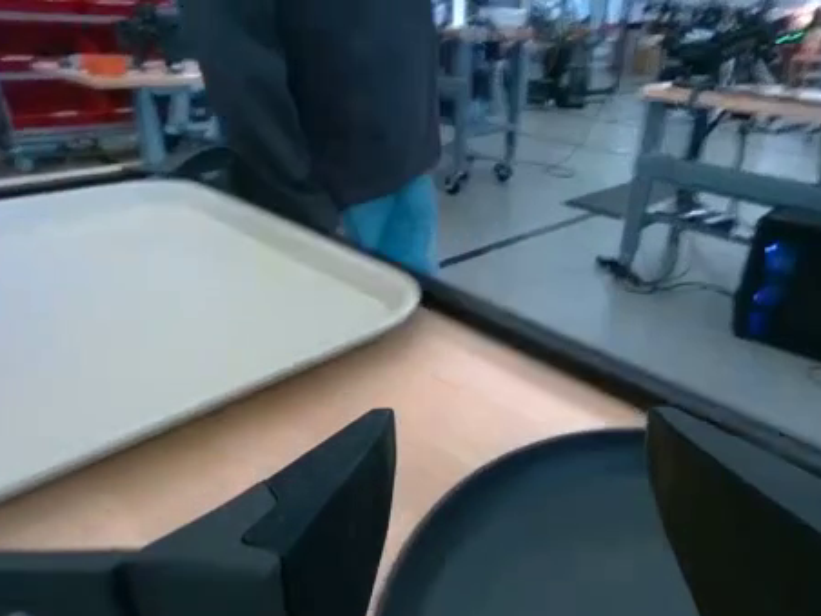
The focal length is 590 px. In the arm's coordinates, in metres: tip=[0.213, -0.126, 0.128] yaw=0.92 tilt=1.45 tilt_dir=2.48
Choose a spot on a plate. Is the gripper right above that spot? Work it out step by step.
Plate: pixel (549, 544)
Going straight down, the gripper lands: below the picture
Gap right in the picture ~ 0.031 m
Gap up in the picture ~ 0.088 m
Picture right, in the arm's axes = (cos(yaw), sin(yaw)) = (cos(0.92), sin(0.92)) = (0.606, 0.796)
Picture up, in the arm's axes = (-sin(yaw), cos(yaw)) = (-0.796, 0.606)
Move = gap right * picture right + gap up * picture up = 0.031 * (0.606, 0.796) + 0.088 * (-0.796, 0.606) = (-0.051, 0.078) m
New position = tip + move = (0.213, -0.126) + (-0.051, 0.078) = (0.162, -0.048) m
Length of the move = sqrt((-0.051)**2 + 0.078**2) = 0.093 m
Lined up (within 0.02 m)? 0.093 >= 0.02, so no
